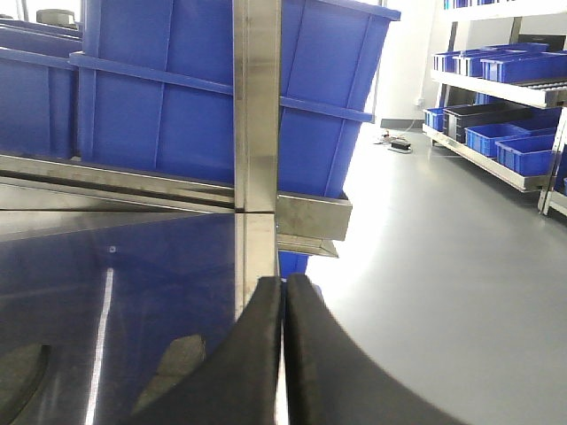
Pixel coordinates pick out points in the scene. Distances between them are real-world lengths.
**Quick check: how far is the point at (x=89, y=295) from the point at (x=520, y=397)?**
188.1 cm.

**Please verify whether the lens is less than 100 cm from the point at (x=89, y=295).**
Yep.

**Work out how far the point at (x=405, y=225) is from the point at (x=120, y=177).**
275.0 cm.

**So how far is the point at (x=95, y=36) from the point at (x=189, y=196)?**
27.7 cm.

